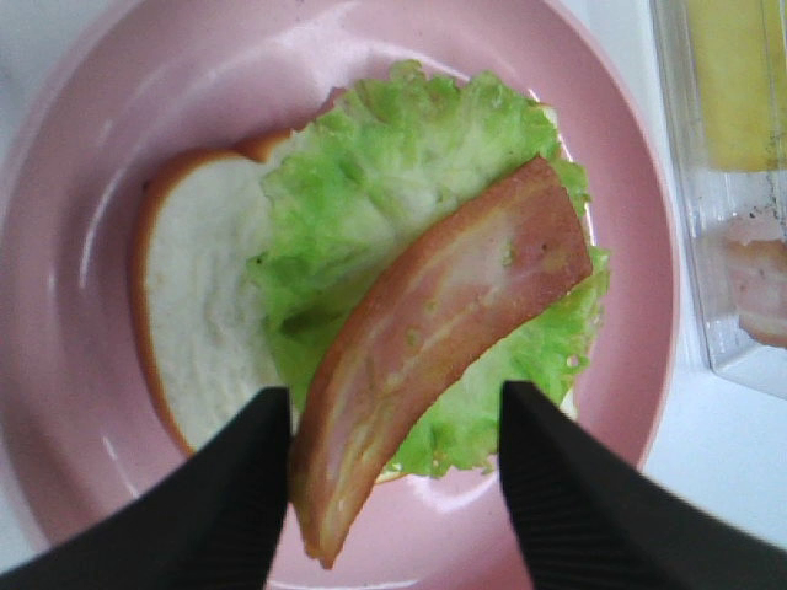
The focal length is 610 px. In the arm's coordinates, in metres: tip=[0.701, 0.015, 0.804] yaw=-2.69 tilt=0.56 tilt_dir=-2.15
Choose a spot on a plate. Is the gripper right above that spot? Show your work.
Plate: pixel (170, 76)
Spot straight below the gripper: (364, 410)
Error right in the image ≈ -0.031 m
Error up in the image ≈ 0.076 m
Image right, in the arm's axes = (cos(yaw), sin(yaw)) = (cos(-2.69), sin(-2.69)) = (-0.900, -0.436)
Image up, in the arm's axes = (-sin(yaw), cos(yaw)) = (0.436, -0.900)
Move = error right × image right + error up × image up = -0.031 × (-0.900, -0.436) + 0.076 × (0.436, -0.900) = (0.061, -0.055) m
Goal = tip + move = (0.701, 0.015) + (0.061, -0.055) = (0.762, -0.040) m
Length of the move = √(0.061² + (-0.055)²) = 0.082 m
Lined up (within 0.02 m)? 0.082 ≥ 0.02, so no
